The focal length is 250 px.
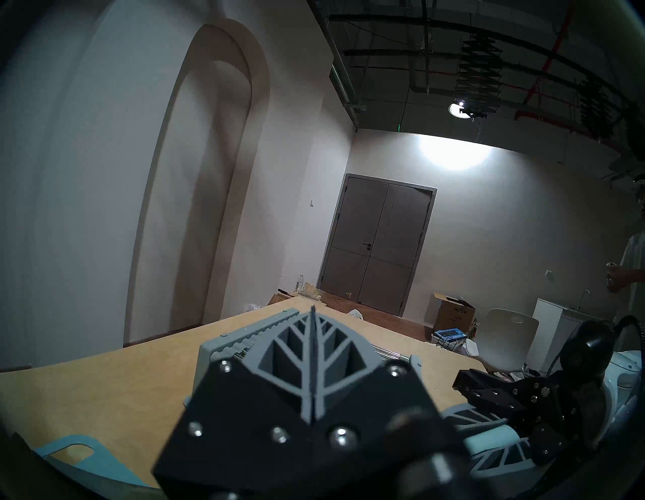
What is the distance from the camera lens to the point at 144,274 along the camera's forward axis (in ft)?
4.734

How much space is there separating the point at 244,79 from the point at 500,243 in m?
3.905

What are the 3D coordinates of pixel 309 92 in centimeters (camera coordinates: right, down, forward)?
(-7.2, -153.7, 230.9)

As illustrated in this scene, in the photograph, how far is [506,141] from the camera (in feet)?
12.152

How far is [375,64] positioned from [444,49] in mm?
1522

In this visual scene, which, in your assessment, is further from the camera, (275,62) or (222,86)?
(275,62)

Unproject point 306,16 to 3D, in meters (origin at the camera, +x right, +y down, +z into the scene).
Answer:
(-0.087, -2.126, 1.927)

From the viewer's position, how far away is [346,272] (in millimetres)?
4230

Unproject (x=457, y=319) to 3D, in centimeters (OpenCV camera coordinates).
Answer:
(180.8, 91.5, 296.4)

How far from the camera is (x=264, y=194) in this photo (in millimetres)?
2070

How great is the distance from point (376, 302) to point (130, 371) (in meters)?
3.997

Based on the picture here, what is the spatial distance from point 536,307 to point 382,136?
3.596 m

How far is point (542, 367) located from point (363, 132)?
14.503 feet

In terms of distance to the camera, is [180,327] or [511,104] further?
[511,104]

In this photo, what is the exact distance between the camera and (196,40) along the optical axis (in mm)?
1303

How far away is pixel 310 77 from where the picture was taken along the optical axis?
2270 millimetres

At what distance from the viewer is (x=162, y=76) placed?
3.439 ft

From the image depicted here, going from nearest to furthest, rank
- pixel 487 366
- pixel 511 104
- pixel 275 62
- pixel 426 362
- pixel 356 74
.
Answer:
1. pixel 426 362
2. pixel 487 366
3. pixel 275 62
4. pixel 511 104
5. pixel 356 74

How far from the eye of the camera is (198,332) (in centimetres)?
43.5

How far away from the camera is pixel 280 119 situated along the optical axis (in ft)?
6.620

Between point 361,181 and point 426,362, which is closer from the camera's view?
point 426,362

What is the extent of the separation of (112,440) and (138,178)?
4.175ft

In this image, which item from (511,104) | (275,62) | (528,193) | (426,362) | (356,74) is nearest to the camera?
(426,362)
